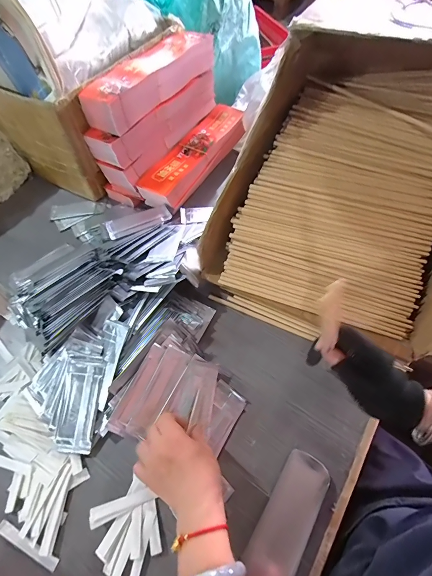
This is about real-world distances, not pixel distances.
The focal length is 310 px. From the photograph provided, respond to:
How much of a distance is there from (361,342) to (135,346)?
30.4 cm

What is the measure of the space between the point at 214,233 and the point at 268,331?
0.617 feet

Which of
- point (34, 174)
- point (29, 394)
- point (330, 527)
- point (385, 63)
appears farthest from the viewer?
point (34, 174)

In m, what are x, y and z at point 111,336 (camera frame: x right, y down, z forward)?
(-0.154, 0.072, 0.451)

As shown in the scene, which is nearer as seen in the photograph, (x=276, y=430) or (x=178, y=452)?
(x=178, y=452)

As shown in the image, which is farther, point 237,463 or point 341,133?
point 341,133

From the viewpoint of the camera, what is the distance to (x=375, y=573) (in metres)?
0.273

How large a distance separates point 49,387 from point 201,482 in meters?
0.270

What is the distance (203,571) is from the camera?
0.275 m

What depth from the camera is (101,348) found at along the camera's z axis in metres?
0.448

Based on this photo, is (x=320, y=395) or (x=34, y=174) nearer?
(x=320, y=395)

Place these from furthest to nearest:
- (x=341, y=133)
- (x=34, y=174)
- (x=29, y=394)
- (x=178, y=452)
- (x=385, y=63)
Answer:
(x=34, y=174), (x=385, y=63), (x=341, y=133), (x=29, y=394), (x=178, y=452)

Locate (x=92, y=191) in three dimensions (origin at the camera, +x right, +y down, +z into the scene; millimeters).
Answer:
(-272, -213, 675)

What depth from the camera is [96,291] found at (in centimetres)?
46.8

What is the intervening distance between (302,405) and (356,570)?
180mm

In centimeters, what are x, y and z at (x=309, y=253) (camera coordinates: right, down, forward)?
(15.2, -5.6, 49.8)

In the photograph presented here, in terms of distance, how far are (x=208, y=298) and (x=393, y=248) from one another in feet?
1.021

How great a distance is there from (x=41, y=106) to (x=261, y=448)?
2.145 ft

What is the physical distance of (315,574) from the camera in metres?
0.356

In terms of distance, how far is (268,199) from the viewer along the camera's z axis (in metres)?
0.516

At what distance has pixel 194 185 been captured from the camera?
68.0 centimetres

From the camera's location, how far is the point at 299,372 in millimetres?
477

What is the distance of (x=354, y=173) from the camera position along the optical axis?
506 mm
